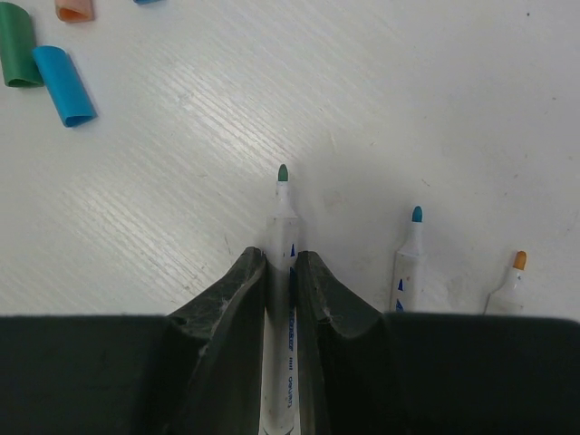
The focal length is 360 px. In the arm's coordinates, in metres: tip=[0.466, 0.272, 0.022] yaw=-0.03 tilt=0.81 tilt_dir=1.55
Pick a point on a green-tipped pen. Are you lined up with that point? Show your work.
Green-tipped pen: pixel (284, 272)
Where the gripper would land if lowered vertically: (281, 259)
Offset right in the image ≈ 0.001 m
Offset up in the image ≈ -0.002 m
Image right, in the arm's axes = (cos(yaw), sin(yaw)) = (cos(-0.03), sin(-0.03)) = (1.000, -0.030)
Image up, in the arm's axes = (-sin(yaw), cos(yaw)) = (0.030, 1.000)
Move = offset right × image right + offset up × image up = 0.001 × (1.000, -0.030) + (-0.002) × (0.030, 1.000) = (0.001, -0.002) m
Target = tip + move = (0.466, 0.272) + (0.001, -0.002) = (0.467, 0.270) m
Length of the move = √(0.001² + (-0.002)²) = 0.002 m
Lined up (within 0.02 m)? 0.002 < 0.02, so yes
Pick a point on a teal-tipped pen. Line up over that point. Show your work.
Teal-tipped pen: pixel (410, 263)
Where the gripper would land if lowered vertically: (281, 259)
Offset right in the image ≈ 0.052 m
Offset up in the image ≈ 0.000 m
Image right, in the arm's axes = (cos(yaw), sin(yaw)) = (cos(-0.03), sin(-0.03)) = (1.000, -0.030)
Image up, in the arm's axes = (-sin(yaw), cos(yaw)) = (0.030, 1.000)
Move = offset right × image right + offset up × image up = 0.052 × (1.000, -0.030) + 0.000 × (0.030, 1.000) = (0.052, -0.002) m
Target = tip + move = (0.466, 0.272) + (0.052, -0.002) = (0.518, 0.270) m
Length of the move = √(0.052² + (-0.002)²) = 0.052 m
Already lined up (within 0.02 m)? 0.052 ≥ 0.02, so no
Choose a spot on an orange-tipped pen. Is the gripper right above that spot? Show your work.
Orange-tipped pen: pixel (509, 285)
Where the gripper would land if lowered vertically: (281, 259)
Offset right in the image ≈ 0.094 m
Offset up in the image ≈ -0.010 m
Image right, in the arm's axes = (cos(yaw), sin(yaw)) = (cos(-0.03), sin(-0.03)) = (1.000, -0.030)
Image up, in the arm's axes = (-sin(yaw), cos(yaw)) = (0.030, 1.000)
Move = offset right × image right + offset up × image up = 0.094 × (1.000, -0.030) + (-0.010) × (0.030, 1.000) = (0.094, -0.013) m
Target = tip + move = (0.466, 0.272) + (0.094, -0.013) = (0.560, 0.259) m
Length of the move = √(0.094² + (-0.013)²) = 0.095 m
Lined up (within 0.02 m)? 0.095 ≥ 0.02, so no
